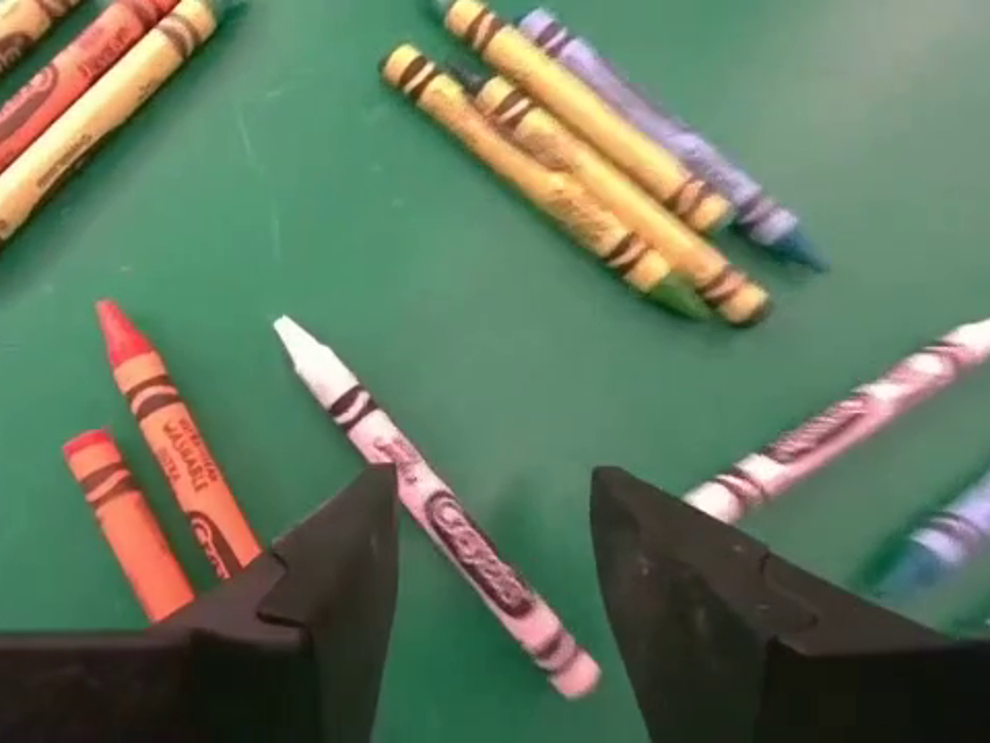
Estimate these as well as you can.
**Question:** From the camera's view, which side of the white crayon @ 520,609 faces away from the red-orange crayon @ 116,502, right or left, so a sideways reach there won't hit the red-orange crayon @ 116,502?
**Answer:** right

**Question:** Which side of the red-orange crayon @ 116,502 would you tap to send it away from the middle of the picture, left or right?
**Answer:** right

